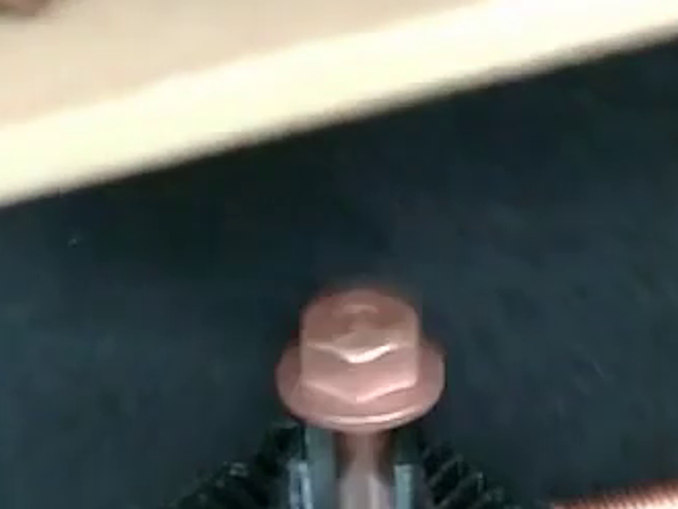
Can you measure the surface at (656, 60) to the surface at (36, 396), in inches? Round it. 4 in
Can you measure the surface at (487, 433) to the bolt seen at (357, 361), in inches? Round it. 2 in
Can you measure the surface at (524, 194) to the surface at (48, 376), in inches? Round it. 3 in
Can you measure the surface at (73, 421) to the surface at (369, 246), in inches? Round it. 2 in
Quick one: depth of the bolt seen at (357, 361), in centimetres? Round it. 11 cm
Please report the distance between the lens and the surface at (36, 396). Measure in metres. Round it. 0.16 m
